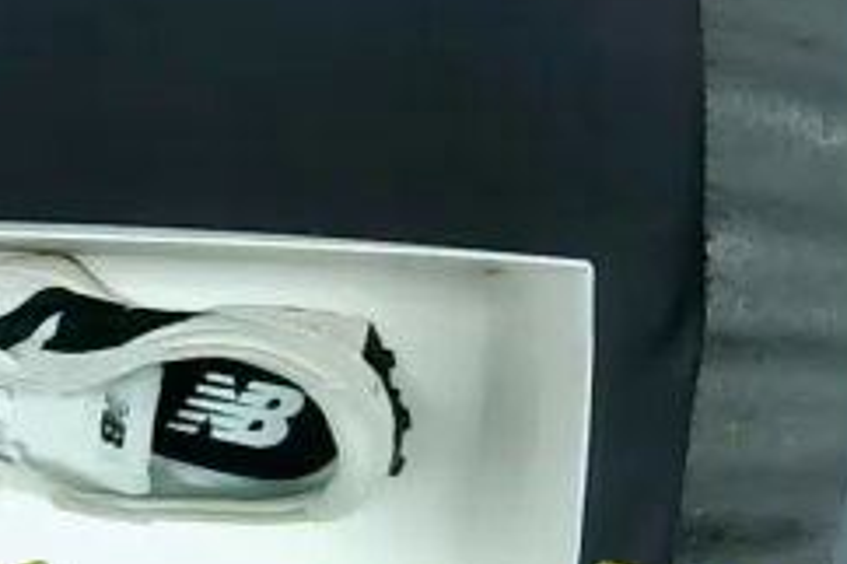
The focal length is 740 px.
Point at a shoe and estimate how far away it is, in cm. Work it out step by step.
Position in the image: (1, 369)
Edges: (92, 513), (135, 307)
Size in pixels = √((135 - 92)² + (513 - 307)²) = 210 px
Actual size ≈ 8.9 cm
Depth = focal length × actual size / size in pixels = 740 × 8.9 / 210 = 31.4 cm
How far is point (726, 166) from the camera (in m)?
0.357
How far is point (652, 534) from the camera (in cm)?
36.3
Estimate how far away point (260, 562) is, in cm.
36.5
